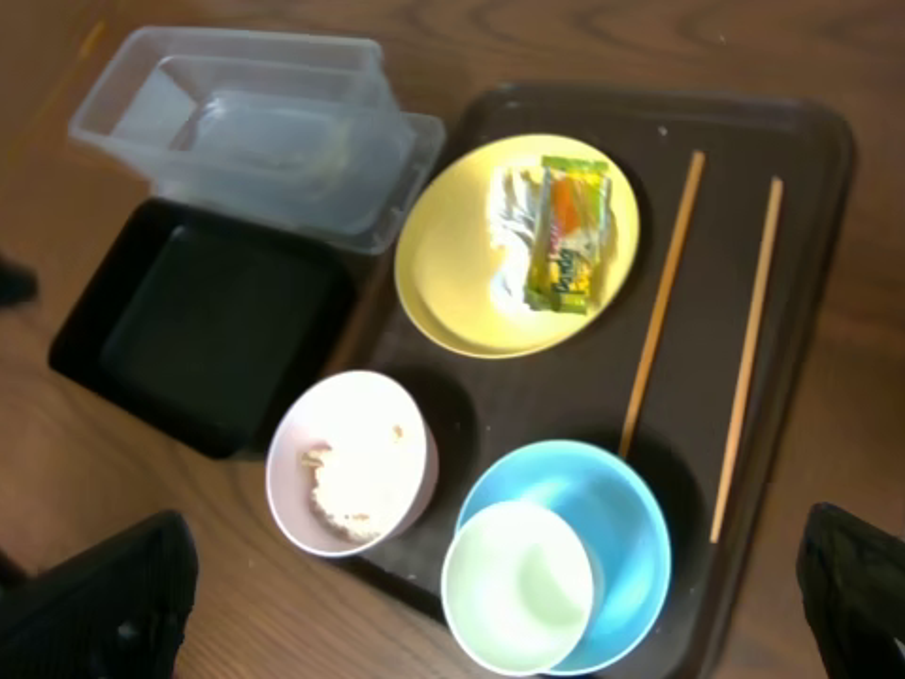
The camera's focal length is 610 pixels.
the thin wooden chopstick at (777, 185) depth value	40.7 centimeters.
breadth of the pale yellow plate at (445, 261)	18.5 centimeters.
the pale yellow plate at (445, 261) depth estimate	48.0 centimeters.
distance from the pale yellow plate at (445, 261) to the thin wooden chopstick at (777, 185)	24.1 centimeters.
